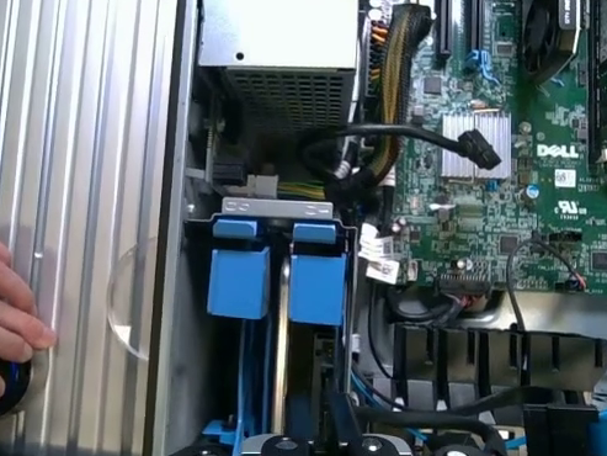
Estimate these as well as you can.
quick q: the ribbed silver panel at pixel (62, 170) farther from cam than the point at (463, 361)?
yes
How far off is the point at (59, 359) from whoever took this picture? In inches, please.
14 inches
Range to the point at (128, 10)? In inches, please.
15 inches
the depth at the point at (106, 46)? In inches, please.
15 inches
